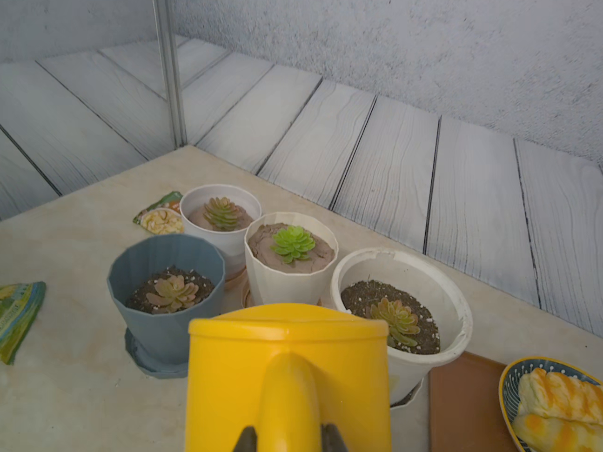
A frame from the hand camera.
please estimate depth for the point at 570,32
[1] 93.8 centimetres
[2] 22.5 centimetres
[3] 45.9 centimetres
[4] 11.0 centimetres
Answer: 3
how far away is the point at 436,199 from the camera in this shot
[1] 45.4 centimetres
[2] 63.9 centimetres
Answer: 2
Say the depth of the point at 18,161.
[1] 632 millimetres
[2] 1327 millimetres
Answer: 1
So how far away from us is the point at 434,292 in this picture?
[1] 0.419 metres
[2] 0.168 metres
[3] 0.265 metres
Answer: 1
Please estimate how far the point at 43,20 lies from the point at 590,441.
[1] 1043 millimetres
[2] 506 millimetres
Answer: 1
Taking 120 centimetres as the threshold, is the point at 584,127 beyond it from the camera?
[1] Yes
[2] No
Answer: 2
